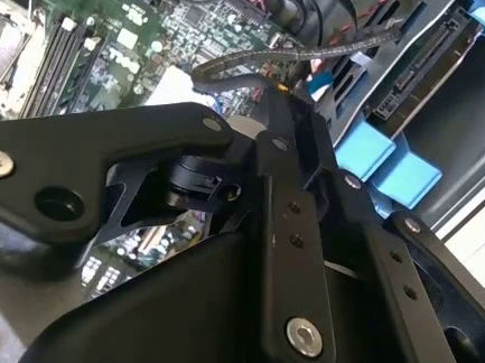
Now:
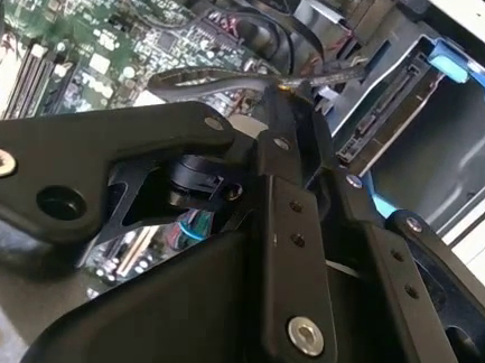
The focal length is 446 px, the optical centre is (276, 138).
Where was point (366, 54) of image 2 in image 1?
[402, 15]
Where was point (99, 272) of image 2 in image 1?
[119, 251]
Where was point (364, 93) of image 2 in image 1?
[400, 53]
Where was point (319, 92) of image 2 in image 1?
[351, 58]
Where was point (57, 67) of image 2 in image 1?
[87, 41]
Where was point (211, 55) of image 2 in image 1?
[238, 29]
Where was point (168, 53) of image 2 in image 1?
[195, 27]
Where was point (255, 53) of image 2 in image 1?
[282, 27]
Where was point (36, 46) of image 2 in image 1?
[66, 20]
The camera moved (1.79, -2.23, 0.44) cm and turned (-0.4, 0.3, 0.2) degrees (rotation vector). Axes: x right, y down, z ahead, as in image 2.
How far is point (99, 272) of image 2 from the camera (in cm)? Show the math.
Same point in image 1: (119, 251)
Lens distortion: small
Without the rotation = (119, 251) rotated by (0.4, -0.3, -0.2) degrees = (117, 248)
Disparity in y = 248 - 272 = -24 px
Pixels from centre = 248 - 138 = 110 px
Depth = (focal length · move down - pixels from centre · move ahead) / disparity = (446 · (-2.23) - 110 · 0.44) / (-24) = (-994.58 - 48.4) / (-24) = -1042.98 / (-24) = 43.5 cm
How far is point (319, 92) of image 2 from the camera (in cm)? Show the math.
Same point in image 1: (351, 58)
Lens distortion: small
Without the rotation = (351, 58) rotated by (0.4, -0.3, -0.2) degrees = (348, 55)
Disparity in y = 55 - 92 = -37 px
Pixels from centre = 55 - 138 = -83 px
Depth = (focal length · move down - pixels from centre · move ahead) / disparity = (446 · (-2.23) - (-83) · 0.44) / (-37) = (-994.58 - (-36.52)) / (-37) = -958.06 / (-37) = 25.9 cm
